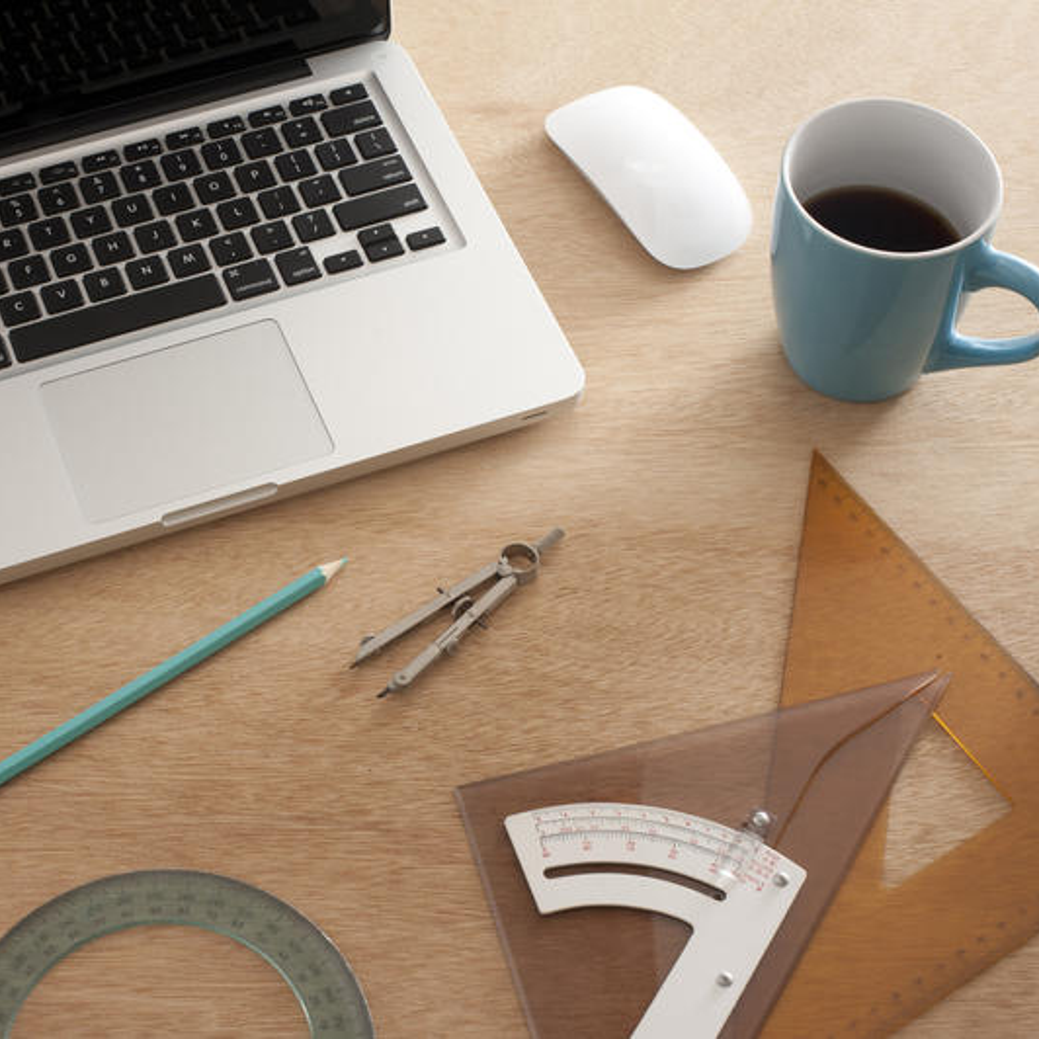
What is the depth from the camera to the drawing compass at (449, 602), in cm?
82.1
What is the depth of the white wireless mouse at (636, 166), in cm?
95.3
